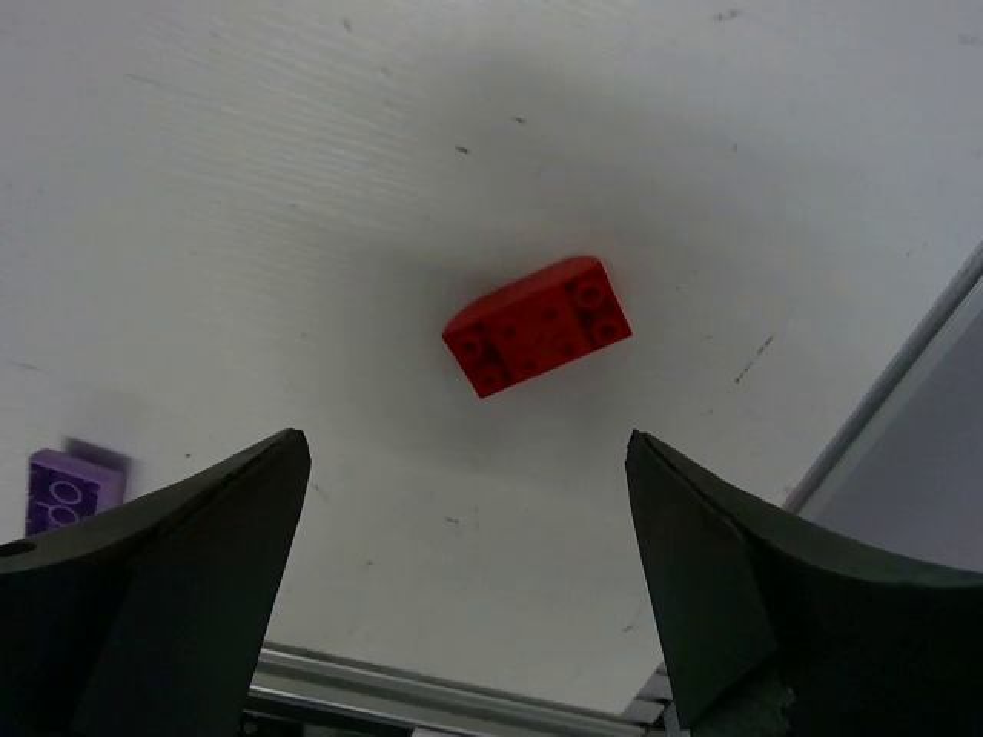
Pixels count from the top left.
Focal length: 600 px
- the red lego at (539, 326) size along longest axis: 6 cm
- farther one between the red lego at (539, 326) and the purple lego at (62, 489): the purple lego
- width across the red lego at (539, 326): 4 cm
- the worktop z-depth: 22 cm
